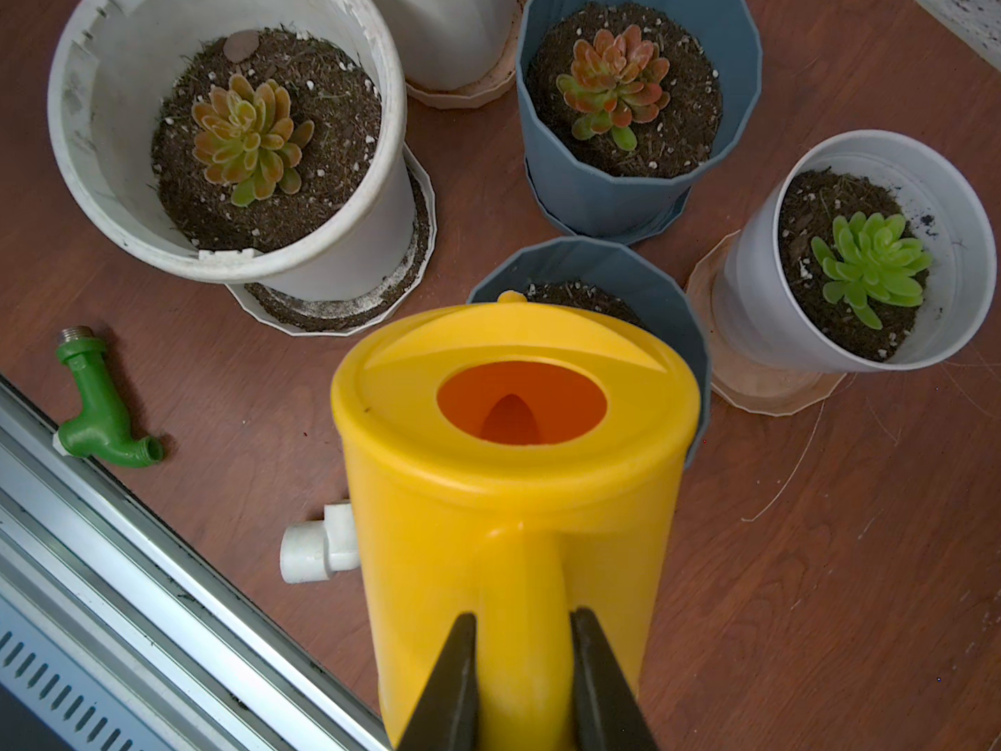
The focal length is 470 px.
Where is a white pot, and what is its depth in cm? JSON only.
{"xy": [766, 326], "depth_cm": 28.4}
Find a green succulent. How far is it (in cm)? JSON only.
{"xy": [878, 268], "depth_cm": 26.7}
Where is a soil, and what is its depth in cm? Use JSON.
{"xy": [678, 137], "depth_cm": 29.0}
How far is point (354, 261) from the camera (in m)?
0.294
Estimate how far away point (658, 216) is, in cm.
36.2
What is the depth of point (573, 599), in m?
0.091
